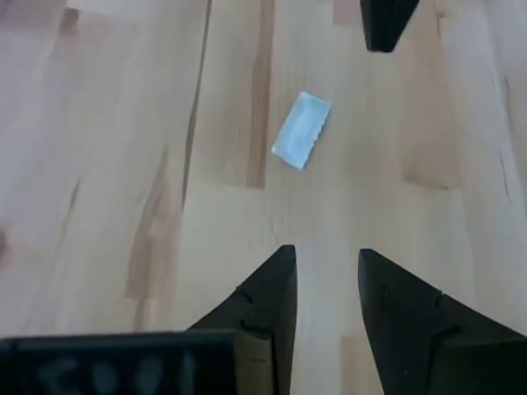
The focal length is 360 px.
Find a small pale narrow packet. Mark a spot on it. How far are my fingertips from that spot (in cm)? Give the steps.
Where the fingertips would meet: pixel (332, 262), depth ≈ 11.0 cm
Small pale narrow packet: pixel (304, 122), depth ≈ 22.7 cm
Ahead = object depth − fingertip depth = 22.7 − 11.0 = 11.7 cm
Right of the fingertips ≈ -0.7 cm
Down from the fingertips ≈ -6.9 cm
Straight-line distance = √(ahead² + right² + down²) = √(11.7² + (-0.7)² + (-6.9)²) = 13.6 cm
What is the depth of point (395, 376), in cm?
7.7
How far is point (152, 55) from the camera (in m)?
0.221
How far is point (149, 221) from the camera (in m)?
0.188
